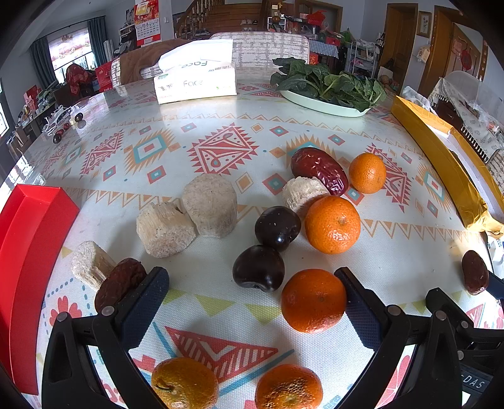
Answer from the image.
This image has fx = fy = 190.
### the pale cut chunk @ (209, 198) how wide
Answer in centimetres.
~3.0 centimetres

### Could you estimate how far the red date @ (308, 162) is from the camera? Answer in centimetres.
~13.9 centimetres

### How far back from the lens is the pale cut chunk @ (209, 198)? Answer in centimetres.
~11.1 centimetres

